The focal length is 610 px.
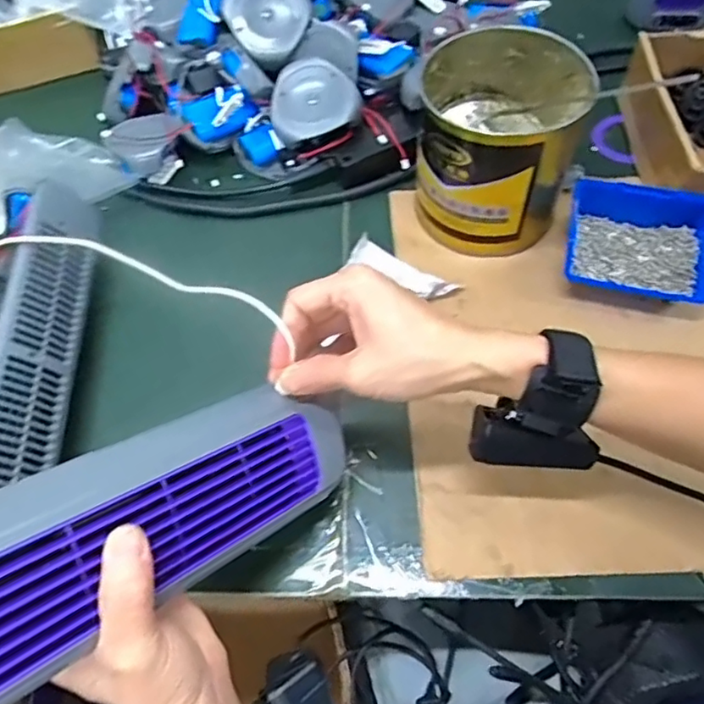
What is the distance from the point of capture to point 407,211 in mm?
532

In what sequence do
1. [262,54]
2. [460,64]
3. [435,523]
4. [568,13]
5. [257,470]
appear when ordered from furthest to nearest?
[568,13]
[262,54]
[460,64]
[435,523]
[257,470]

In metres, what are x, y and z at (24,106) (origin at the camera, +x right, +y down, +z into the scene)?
(-0.351, -0.263, 0.639)

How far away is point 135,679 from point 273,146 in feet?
1.424

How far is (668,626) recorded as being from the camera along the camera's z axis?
445 mm

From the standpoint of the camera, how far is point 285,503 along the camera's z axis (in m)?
0.363

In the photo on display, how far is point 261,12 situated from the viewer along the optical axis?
53.3cm

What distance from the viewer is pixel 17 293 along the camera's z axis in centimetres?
42.1

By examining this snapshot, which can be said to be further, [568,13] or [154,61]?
[568,13]

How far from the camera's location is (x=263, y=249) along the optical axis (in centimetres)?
55.1

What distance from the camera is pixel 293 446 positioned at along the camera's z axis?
365mm

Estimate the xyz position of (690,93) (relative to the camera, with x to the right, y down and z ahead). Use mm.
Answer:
(305, -234, 561)

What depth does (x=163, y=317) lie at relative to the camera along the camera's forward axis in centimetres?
49.5

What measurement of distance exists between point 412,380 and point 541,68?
0.307 metres

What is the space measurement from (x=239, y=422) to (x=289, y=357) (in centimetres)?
5.1

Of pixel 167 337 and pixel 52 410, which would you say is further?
pixel 167 337

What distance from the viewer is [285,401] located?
37.1 centimetres

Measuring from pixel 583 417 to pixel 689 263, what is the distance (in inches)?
9.07

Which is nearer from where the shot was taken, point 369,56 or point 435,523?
point 435,523

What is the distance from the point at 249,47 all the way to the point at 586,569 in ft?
1.613

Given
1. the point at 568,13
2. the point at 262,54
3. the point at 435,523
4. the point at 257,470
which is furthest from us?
the point at 568,13

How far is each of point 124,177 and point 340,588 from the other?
1.268ft

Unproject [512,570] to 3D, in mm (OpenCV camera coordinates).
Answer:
(102, 139, 397)
